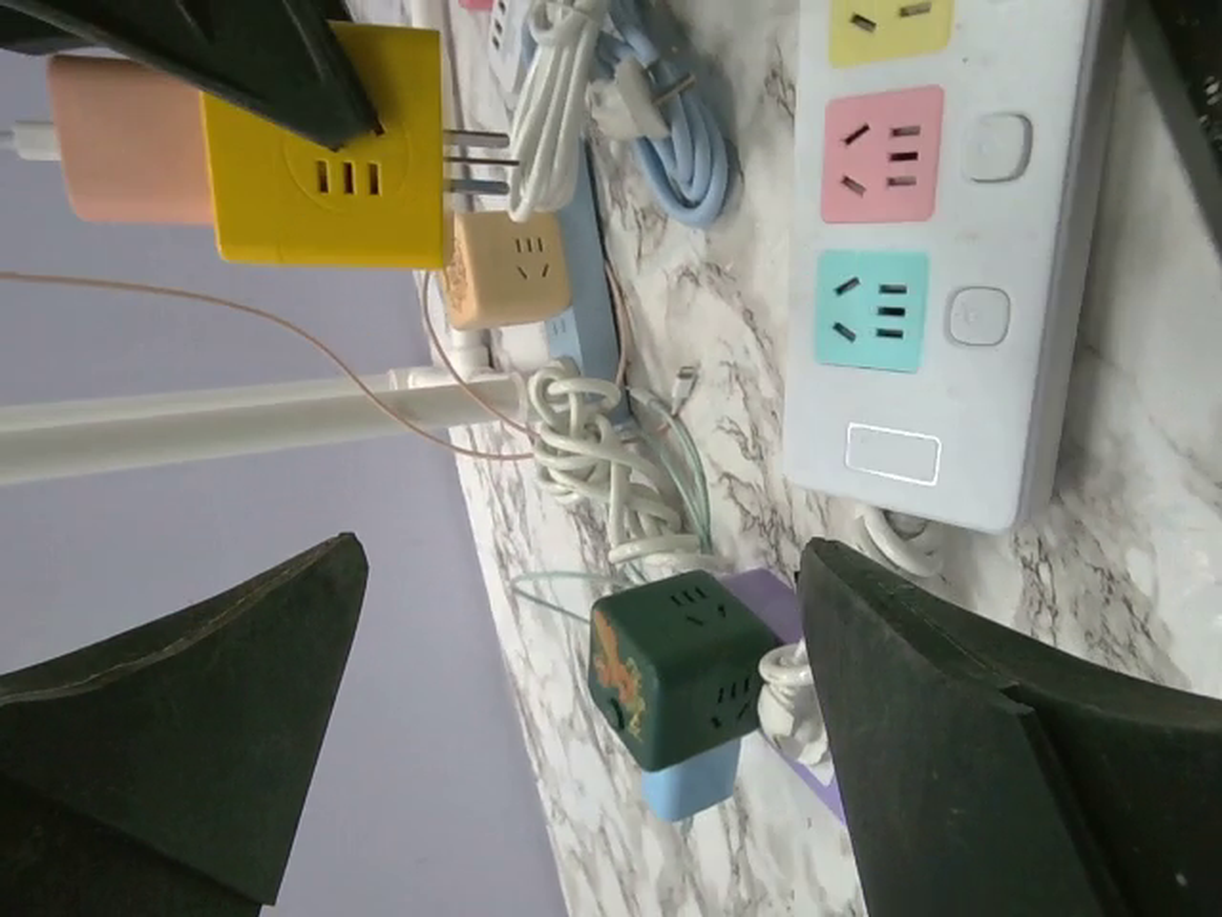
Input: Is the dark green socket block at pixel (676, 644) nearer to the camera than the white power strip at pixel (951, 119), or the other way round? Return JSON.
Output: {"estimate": "white power strip"}
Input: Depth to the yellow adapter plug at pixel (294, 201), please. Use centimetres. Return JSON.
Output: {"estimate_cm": 19.1}
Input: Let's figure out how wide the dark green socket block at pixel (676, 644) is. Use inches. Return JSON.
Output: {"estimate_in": 3.2}
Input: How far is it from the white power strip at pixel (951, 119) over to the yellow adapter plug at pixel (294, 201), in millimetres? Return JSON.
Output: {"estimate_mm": 172}
